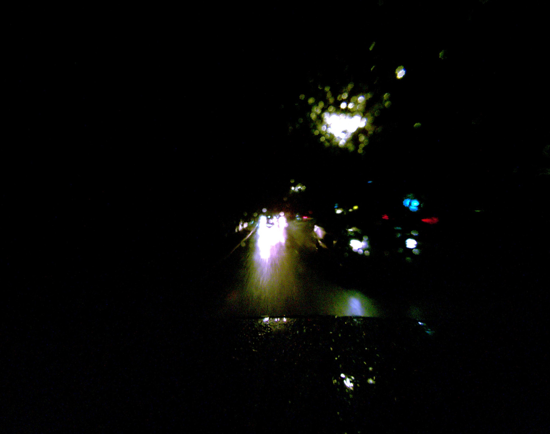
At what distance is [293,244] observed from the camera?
36.5 feet

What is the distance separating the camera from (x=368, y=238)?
18.6 ft

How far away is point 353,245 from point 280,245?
5.38 m

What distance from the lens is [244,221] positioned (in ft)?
74.5

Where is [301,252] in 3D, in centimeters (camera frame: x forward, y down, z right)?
(871, 149, 113)

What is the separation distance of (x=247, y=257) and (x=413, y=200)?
23.4 m

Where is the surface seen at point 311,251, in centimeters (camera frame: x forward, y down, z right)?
(877, 146, 161)

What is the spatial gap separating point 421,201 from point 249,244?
21.8 metres

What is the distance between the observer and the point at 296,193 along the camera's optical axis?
2121 inches

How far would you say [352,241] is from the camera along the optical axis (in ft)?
18.5

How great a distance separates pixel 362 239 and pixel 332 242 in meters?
0.89

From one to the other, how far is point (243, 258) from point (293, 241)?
16.9 feet

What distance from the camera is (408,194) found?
23.2 m

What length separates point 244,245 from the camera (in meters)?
11.2

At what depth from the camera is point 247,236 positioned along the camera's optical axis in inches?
591

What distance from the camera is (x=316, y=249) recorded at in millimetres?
9049

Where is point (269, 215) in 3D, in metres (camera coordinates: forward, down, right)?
(32.47, -0.68, -1.09)
